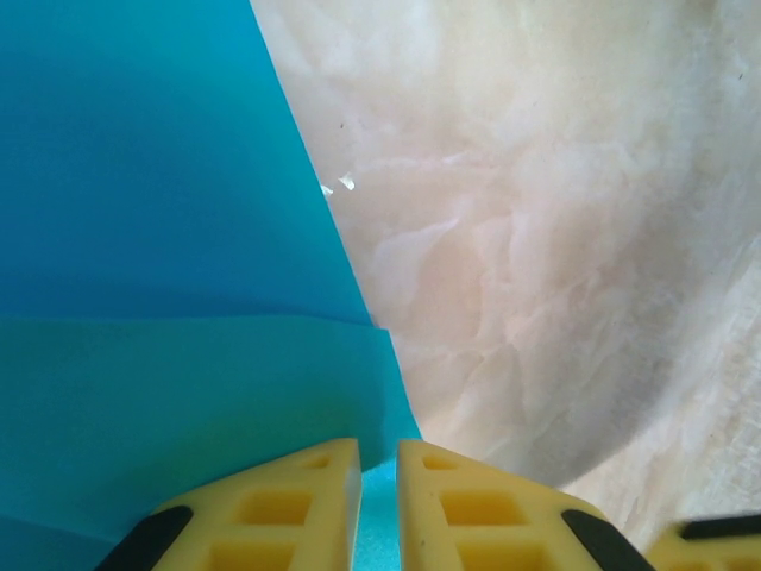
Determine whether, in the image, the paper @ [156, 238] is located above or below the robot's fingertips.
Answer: Above.
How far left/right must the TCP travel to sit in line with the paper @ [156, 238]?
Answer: Left 3.0 centimetres.
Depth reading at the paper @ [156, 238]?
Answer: 6.2 centimetres.
